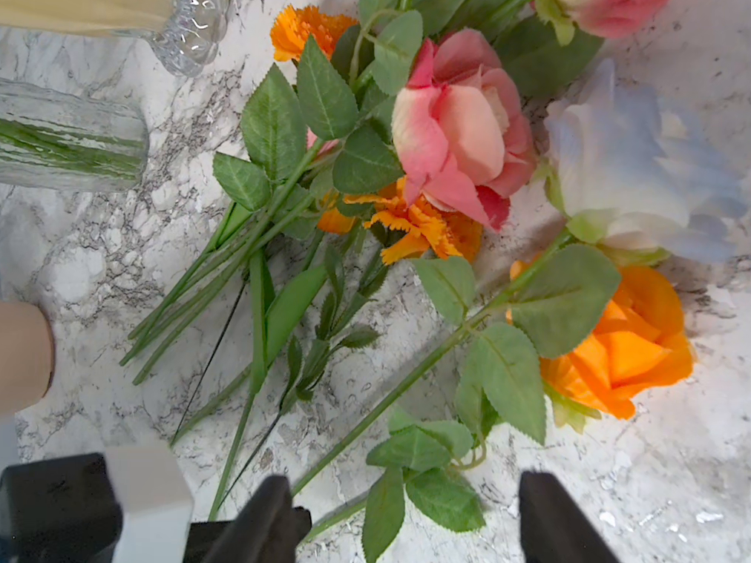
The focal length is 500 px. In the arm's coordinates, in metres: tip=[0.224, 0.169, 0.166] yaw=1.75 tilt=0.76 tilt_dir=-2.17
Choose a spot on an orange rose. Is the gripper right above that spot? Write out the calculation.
Orange rose: pixel (636, 352)
Spot straight below the gripper: (568, 380)
Error right in the image ~ 0.023 m
Error up in the image ~ 0.012 m
Image right, in the arm's axes = (cos(yaw), sin(yaw)) = (cos(1.75), sin(1.75)) = (-0.178, 0.984)
Image up, in the arm's axes = (-sin(yaw), cos(yaw)) = (-0.984, -0.178)
Move = error right * image right + error up * image up = 0.023 * (-0.178, 0.984) + 0.012 * (-0.984, -0.178) = (-0.016, 0.020) m
Goal = tip + move = (0.224, 0.169) + (-0.016, 0.020) = (0.208, 0.189) m
Length of the move = sqrt((-0.016)**2 + 0.020**2) = 0.026 m
Lined up (within 0.02 m)? 0.026 >= 0.02, so no
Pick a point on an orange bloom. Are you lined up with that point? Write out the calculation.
Orange bloom: pixel (447, 232)
Spot straight below the gripper: (568, 380)
Error right in the image ~ -0.053 m
Error up in the image ~ 0.053 m
Image right, in the arm's axes = (cos(yaw), sin(yaw)) = (cos(1.75), sin(1.75)) = (-0.178, 0.984)
Image up, in the arm's axes = (-sin(yaw), cos(yaw)) = (-0.984, -0.178)
Move = error right * image right + error up * image up = -0.053 * (-0.178, 0.984) + 0.053 * (-0.984, -0.178) = (-0.043, -0.062) m
Goal = tip + move = (0.224, 0.169) + (-0.043, -0.062) = (0.181, 0.107) m
Length of the move = sqrt((-0.043)**2 + (-0.062)**2) = 0.075 m
Lined up (within 0.02 m)? 0.075 >= 0.02, so no
